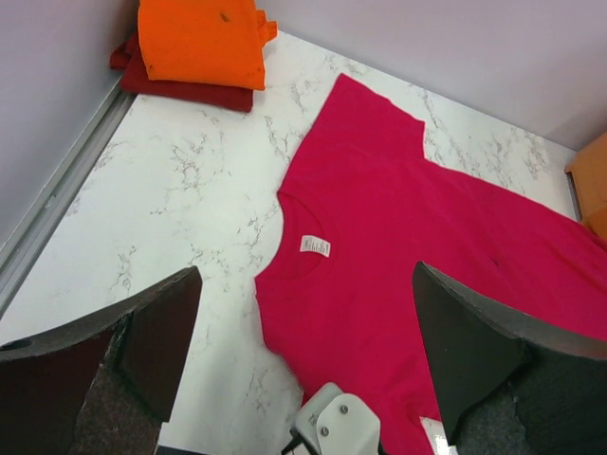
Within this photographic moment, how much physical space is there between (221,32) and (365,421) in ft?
1.824

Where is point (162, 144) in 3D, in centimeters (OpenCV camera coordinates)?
(-20.8, -12.1, 52.8)

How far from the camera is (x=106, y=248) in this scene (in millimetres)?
442

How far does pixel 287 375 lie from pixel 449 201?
1.321 feet

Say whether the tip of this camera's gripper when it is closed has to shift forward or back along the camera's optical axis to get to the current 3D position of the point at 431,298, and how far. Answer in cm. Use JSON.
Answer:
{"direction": "back", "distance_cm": 2.2}

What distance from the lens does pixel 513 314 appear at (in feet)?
0.310

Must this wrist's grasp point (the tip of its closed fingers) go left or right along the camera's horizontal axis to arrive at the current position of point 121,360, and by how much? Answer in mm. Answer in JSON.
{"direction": "left", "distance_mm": 43}

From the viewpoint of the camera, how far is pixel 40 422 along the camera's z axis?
0.206ft

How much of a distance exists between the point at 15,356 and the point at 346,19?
0.752 meters

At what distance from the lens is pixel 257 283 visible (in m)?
0.472

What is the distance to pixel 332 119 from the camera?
2.120 ft

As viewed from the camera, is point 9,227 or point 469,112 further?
point 469,112

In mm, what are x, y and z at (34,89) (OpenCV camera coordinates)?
(-310, -158, 415)

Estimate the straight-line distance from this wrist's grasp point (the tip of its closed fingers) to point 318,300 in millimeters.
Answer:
343

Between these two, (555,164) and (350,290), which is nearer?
(350,290)

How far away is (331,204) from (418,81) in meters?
0.387

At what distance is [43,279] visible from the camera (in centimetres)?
40.8

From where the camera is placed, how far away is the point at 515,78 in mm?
719

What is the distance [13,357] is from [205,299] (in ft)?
1.307

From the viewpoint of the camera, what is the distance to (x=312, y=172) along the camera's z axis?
580 millimetres

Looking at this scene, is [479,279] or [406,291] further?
[479,279]

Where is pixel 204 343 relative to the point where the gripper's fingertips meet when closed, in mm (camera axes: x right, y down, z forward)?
(-118, 113, 278)

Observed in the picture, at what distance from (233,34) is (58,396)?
23.72 inches

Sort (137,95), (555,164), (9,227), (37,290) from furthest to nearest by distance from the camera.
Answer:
(555,164) > (137,95) > (9,227) > (37,290)

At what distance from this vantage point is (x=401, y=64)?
29.15 inches

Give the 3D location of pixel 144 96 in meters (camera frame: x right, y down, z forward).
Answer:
(-0.247, -0.201, 0.556)

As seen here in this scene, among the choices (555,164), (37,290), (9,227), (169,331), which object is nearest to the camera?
(169,331)
